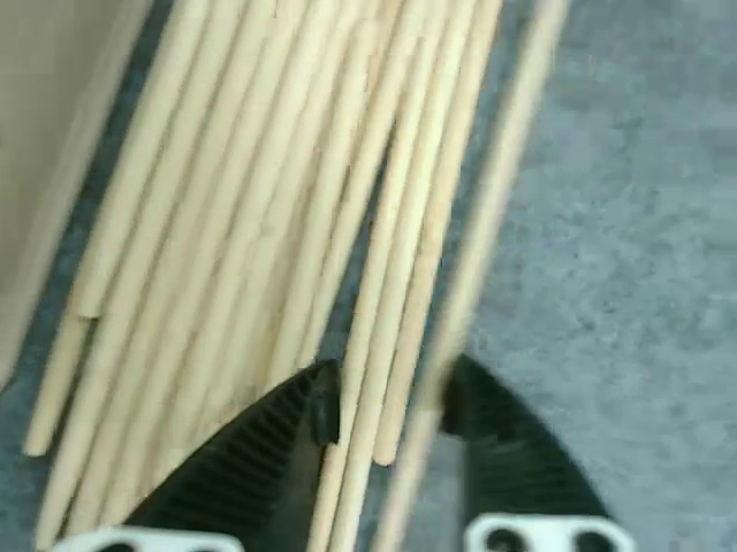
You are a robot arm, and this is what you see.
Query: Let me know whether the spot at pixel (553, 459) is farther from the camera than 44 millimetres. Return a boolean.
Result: true
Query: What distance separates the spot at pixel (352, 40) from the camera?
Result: around 124 millimetres
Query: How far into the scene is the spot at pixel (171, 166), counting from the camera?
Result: around 121 millimetres
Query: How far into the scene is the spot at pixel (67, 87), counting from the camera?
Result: around 108 millimetres
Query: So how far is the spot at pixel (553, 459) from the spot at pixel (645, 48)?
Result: around 105 millimetres
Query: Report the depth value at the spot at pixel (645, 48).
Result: around 131 millimetres
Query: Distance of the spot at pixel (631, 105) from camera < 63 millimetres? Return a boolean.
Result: false
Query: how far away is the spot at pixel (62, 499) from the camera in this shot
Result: around 121 millimetres
